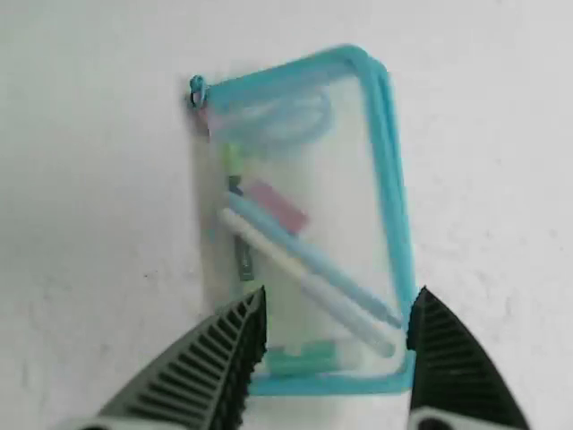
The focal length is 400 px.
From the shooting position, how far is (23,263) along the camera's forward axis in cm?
28.6

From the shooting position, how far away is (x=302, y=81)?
0.344 metres

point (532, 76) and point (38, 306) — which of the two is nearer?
point (38, 306)

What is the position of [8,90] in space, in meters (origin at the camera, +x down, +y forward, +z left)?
(-0.100, 0.321, 0.221)

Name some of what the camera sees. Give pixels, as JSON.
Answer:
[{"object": "clear pouch", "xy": [304, 161]}]

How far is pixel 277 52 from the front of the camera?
0.355 m

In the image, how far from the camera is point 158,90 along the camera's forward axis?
0.335m

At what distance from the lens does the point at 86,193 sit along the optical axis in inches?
12.10

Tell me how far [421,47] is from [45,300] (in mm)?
373

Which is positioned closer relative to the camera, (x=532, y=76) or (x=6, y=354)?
(x=6, y=354)

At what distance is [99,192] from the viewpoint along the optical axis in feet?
1.013

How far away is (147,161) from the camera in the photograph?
1.052ft

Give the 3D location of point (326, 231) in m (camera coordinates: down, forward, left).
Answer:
(0.012, 0.325, -0.032)

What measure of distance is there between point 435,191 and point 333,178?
0.089 m

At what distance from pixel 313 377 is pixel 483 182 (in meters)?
0.217

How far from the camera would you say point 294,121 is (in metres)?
0.341

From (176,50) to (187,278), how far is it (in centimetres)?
19.2
